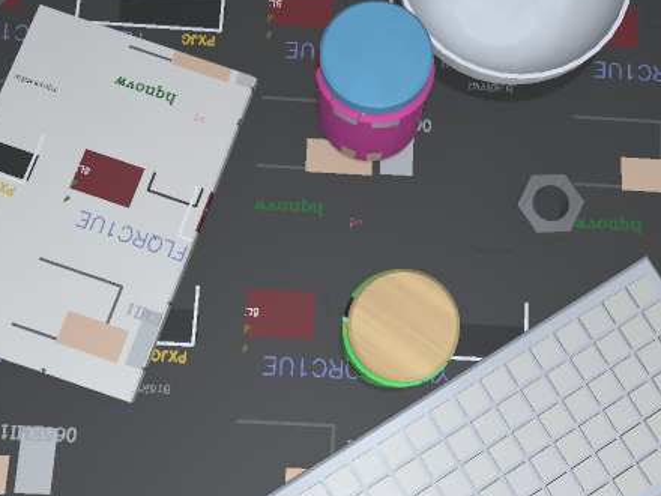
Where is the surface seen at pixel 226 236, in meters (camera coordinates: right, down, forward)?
(-0.069, -0.008, 0.536)

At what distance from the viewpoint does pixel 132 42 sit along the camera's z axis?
21.63 inches

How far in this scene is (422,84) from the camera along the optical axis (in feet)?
1.46

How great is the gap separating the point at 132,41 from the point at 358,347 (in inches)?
11.18

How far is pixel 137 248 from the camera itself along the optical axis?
52.5 centimetres

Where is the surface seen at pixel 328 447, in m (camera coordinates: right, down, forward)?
(-0.001, 0.127, 0.512)

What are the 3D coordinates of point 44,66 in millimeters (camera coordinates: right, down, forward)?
(-191, -122, 547)

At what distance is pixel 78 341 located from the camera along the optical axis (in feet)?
1.69

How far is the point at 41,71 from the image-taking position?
0.55 meters

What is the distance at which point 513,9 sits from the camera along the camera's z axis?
0.56 m

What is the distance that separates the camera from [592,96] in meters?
0.55

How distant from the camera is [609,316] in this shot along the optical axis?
1.676 feet

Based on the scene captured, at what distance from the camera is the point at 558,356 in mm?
504
